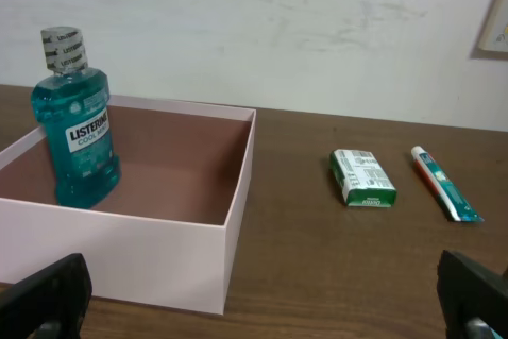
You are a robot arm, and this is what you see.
Which way should the teal Colgate toothpaste tube slide to reach the nearer side edge of the photo, left or right?
right
If you flipped this picture across its horizontal axis, on which side of the teal mouthwash bottle located at (70, 96) would the teal Colgate toothpaste tube be: right or left?
right
